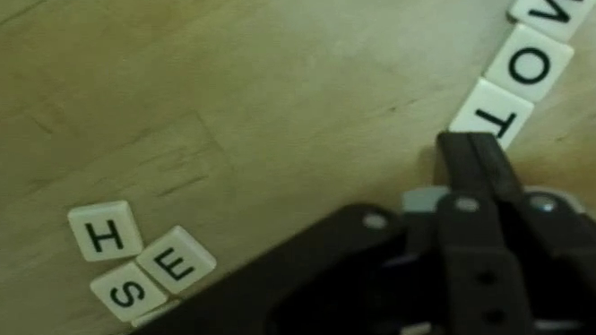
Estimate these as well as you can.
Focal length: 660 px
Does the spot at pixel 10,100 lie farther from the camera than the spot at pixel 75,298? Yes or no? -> No
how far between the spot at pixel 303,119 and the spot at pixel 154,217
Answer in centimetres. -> 5.9
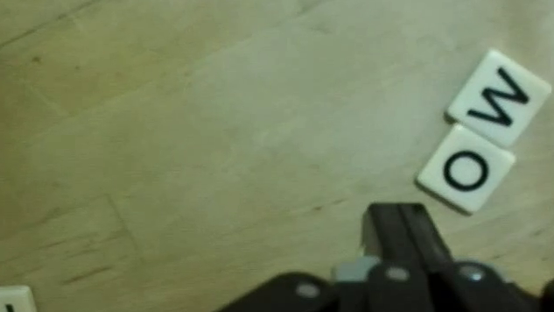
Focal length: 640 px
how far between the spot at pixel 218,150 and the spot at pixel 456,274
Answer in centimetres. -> 7.2
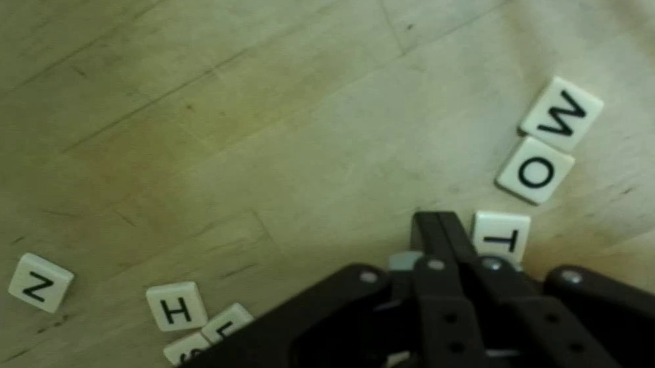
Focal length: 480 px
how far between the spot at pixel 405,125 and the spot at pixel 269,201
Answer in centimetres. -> 5.4
